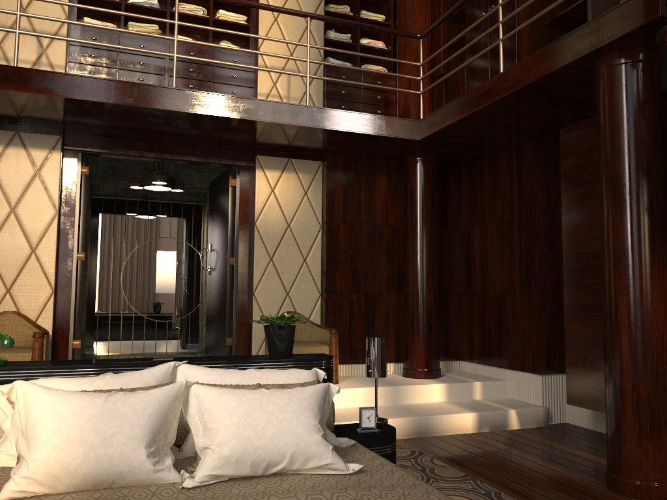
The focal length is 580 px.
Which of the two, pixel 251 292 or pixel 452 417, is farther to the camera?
pixel 251 292

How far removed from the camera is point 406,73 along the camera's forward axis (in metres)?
5.54

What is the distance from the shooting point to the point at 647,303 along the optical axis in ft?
9.17

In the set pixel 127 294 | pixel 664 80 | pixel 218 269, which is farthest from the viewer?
pixel 127 294

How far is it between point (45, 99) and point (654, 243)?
367 cm

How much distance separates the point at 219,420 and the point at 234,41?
4.31m

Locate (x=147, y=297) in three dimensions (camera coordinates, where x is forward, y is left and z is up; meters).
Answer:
(6.32, 2.03, -0.52)

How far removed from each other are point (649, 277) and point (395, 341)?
8.55 ft

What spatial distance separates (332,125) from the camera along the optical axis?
14.3ft

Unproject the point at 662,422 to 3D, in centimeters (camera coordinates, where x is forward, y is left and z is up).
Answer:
(275, -157, -82)

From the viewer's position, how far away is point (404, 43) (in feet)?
18.2

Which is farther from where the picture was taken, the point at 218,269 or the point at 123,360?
the point at 218,269

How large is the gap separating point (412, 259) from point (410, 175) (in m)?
0.73

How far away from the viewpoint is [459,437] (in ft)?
12.9

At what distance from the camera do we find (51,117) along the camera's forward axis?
13.5ft

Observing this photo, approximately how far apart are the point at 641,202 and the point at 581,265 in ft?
2.74

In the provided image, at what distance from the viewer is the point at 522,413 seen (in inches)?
166

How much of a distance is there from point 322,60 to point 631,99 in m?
2.95

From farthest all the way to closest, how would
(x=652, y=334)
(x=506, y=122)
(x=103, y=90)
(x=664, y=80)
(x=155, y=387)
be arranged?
(x=506, y=122), (x=103, y=90), (x=664, y=80), (x=652, y=334), (x=155, y=387)

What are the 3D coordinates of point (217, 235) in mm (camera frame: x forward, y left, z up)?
(5287, 1064, 134)

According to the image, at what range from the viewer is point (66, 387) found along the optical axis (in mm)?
2012

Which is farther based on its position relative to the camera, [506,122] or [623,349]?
[506,122]

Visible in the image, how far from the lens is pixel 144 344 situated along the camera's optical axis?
20.6 feet
